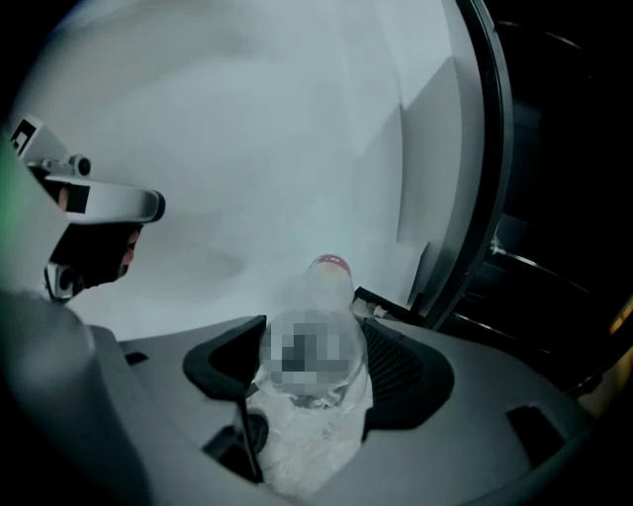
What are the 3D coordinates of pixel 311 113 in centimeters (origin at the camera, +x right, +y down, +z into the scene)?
(-1.5, -33.9, 29.7)

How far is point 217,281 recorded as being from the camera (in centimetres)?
27.6

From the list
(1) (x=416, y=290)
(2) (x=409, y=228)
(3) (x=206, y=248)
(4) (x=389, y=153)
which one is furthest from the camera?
(1) (x=416, y=290)

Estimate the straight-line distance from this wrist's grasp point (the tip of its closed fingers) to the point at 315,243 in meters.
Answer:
0.350

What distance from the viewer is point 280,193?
321 millimetres

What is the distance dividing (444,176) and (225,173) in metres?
0.582

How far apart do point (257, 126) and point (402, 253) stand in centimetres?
57.8

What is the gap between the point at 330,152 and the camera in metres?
0.381

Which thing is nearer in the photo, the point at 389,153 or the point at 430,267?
the point at 389,153

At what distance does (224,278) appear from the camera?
0.937 feet

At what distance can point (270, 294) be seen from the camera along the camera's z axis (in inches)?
15.20

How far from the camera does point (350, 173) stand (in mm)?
466

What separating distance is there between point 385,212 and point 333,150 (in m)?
0.271

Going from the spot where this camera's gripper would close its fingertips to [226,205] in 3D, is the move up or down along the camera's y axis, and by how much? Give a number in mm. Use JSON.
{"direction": "up", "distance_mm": 135}

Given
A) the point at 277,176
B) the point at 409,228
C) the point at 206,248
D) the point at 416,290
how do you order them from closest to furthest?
1. the point at 206,248
2. the point at 277,176
3. the point at 409,228
4. the point at 416,290

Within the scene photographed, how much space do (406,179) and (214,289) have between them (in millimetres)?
641

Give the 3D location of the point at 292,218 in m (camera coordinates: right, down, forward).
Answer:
(-0.062, -0.074, 0.366)

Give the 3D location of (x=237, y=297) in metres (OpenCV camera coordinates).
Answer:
(-0.188, 0.118, 0.320)

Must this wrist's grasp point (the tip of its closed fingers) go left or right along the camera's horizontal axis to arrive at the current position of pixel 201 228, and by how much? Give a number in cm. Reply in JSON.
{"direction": "left", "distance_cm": 20.3}

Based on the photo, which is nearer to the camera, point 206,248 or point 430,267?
point 206,248

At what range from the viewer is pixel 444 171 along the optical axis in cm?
34.4

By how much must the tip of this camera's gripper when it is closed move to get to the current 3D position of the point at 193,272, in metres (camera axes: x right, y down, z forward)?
(-0.231, -0.007, 0.131)

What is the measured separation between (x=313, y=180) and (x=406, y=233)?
0.414 metres

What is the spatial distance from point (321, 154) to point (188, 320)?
0.518m

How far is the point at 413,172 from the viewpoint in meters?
0.414

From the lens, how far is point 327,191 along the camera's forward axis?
420 millimetres

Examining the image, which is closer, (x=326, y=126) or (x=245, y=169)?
(x=245, y=169)
